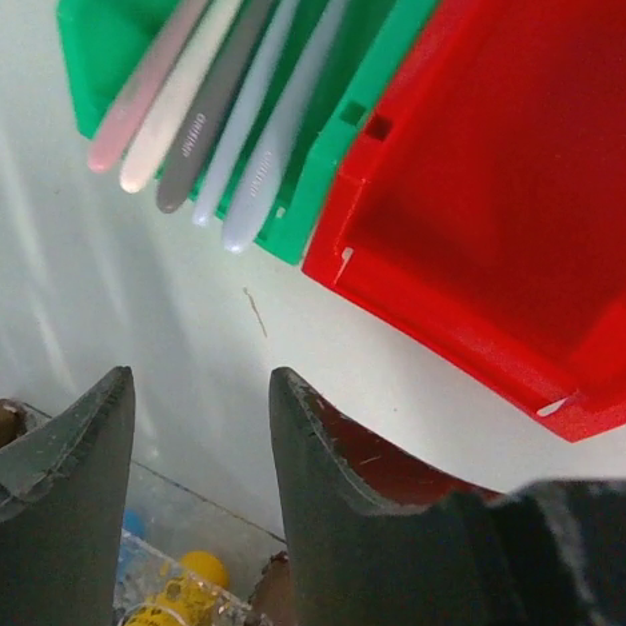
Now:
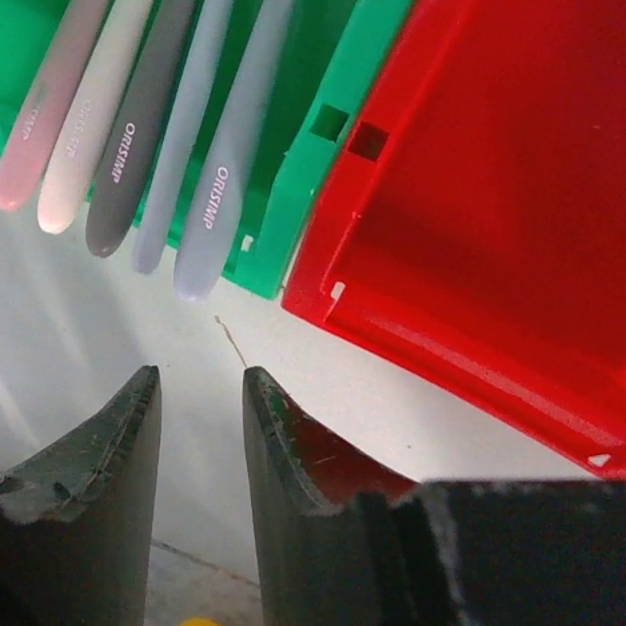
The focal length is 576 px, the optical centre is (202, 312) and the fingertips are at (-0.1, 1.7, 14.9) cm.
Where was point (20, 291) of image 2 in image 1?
[81, 256]
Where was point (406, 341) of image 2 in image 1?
[403, 304]
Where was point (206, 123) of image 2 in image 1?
[259, 118]
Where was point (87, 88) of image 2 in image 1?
[170, 86]
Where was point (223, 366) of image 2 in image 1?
[246, 334]
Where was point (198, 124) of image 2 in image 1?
[253, 118]
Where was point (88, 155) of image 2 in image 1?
[166, 135]
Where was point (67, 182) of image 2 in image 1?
[147, 154]
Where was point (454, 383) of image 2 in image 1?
[442, 347]
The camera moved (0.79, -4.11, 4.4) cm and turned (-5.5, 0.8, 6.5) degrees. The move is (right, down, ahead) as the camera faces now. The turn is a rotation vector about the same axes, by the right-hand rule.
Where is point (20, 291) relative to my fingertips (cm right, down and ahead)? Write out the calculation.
In image 1: (81, 256)
Lens distortion: small
Corrected for the turn = (81, 256) rotated by (5.5, -0.8, -6.5) degrees = (62, 214)
Parallax in y = 214 − 291 = -77 px
Pixels from centre = 214 − 312 = -98 px
Depth = (focal length × move down − pixels from centre × move ahead) / parallax = (576 × (-4.11) − (-98) × 4.4) / (-77) = (-2367.36 − (-431.2)) / (-77) = -1936.16 / (-77) = 25.1 cm
Right of the camera = (x − centre x) × depth / focal length = (20 − 202) × 25.1 / 576 = -7.9 cm
Down from the camera = (y − centre y) × depth / focal length = (291 − 312) × 25.1 / 576 = -0.9 cm
Offset = (right, down, depth) − fingertips = (-7.9, -0.9, 25.1) − (-0.1, 1.7, 14.9) = (-7.8, -2.6, 10.2) cm
Between the fingers? no
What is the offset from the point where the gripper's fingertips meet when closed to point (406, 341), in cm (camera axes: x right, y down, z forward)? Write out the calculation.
In image 1: (403, 304)
Lens distortion: small
Corrected for the turn = (403, 304) rotated by (5.5, -0.8, -6.5) degrees = (390, 226)
Parallax in y = 226 − 341 = -115 px
Pixels from centre = 226 − 312 = -86 px
Depth = (focal length × move down − pixels from centre × move ahead) / parallax = (576 × (-4.11) − (-86) × 4.4) / (-115) = (-2367.36 − (-378.4)) / (-115) = -1988.96 / (-115) = 17.3 cm
Right of the camera = (x − centre x) × depth / focal length = (406 − 202) × 17.3 / 576 = 6.1 cm
Down from the camera = (y − centre y) × depth / focal length = (341 − 312) × 17.3 / 576 = 0.9 cm
Offset = (right, down, depth) − fingertips = (6.1, 0.9, 17.3) − (-0.1, 1.7, 14.9) = (6.2, -0.8, 2.4) cm
Between the fingers? no
